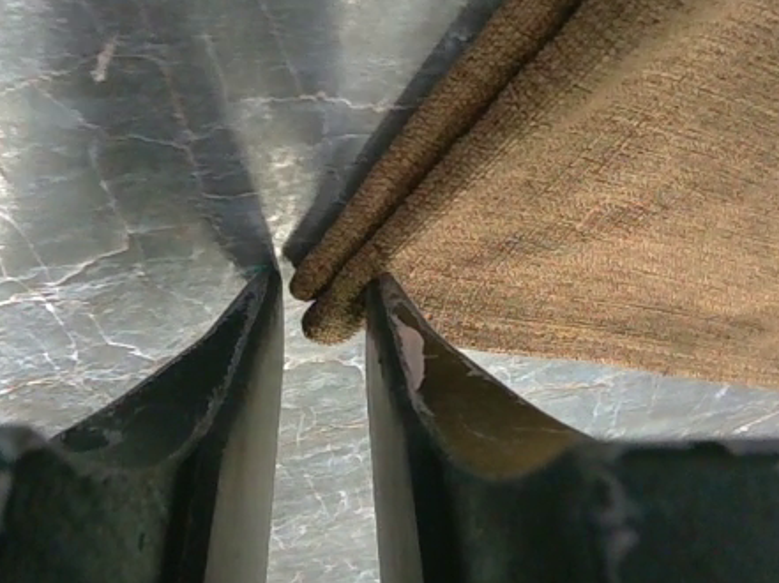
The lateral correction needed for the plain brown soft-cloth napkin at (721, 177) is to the right.
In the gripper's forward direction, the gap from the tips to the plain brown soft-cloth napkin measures 0.6 inches.
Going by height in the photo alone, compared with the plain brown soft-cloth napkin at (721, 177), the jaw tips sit lower.
